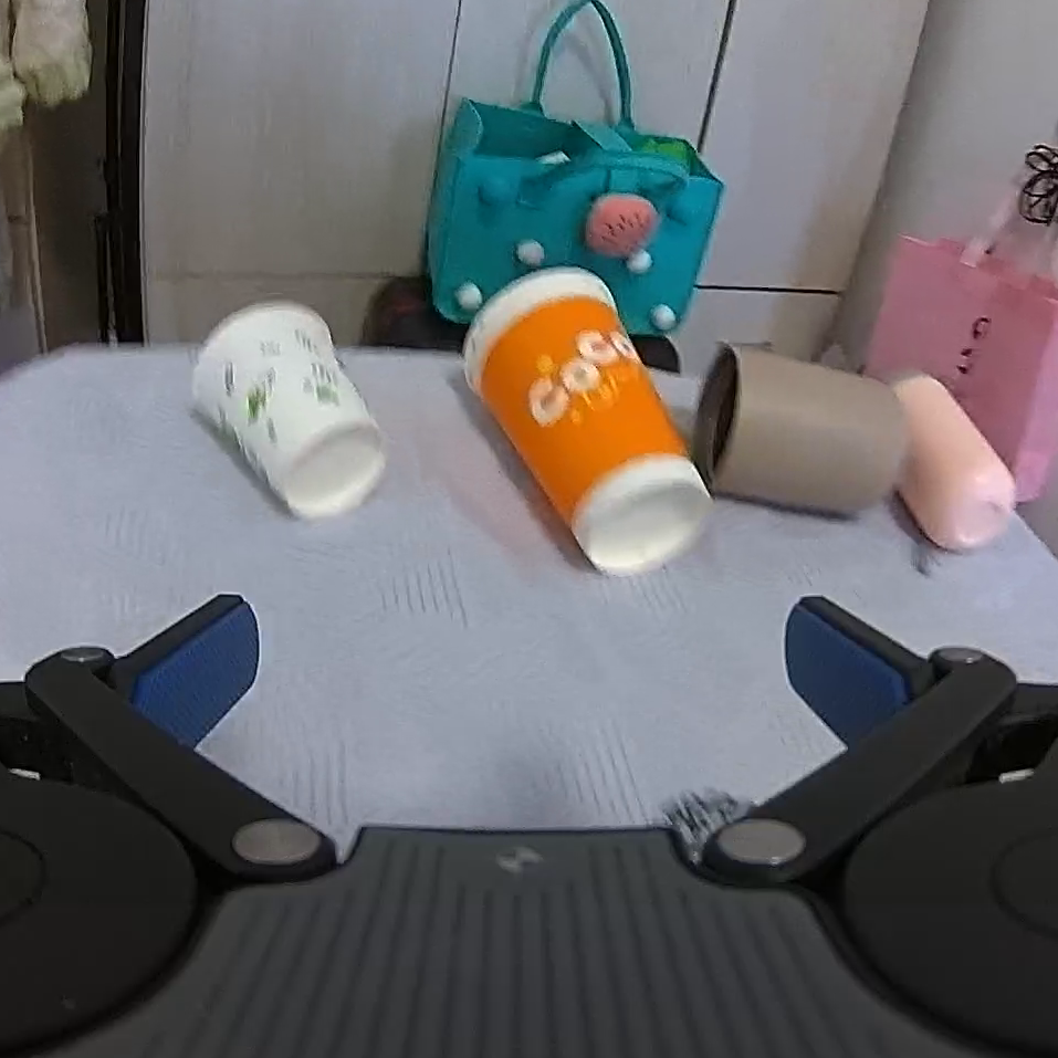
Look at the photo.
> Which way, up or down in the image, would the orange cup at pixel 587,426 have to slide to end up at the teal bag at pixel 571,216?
up
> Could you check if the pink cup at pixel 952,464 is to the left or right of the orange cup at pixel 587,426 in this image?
right
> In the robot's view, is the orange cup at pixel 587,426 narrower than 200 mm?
yes
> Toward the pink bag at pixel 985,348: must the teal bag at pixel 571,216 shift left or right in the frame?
right
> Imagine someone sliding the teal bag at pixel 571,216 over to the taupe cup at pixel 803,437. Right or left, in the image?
right
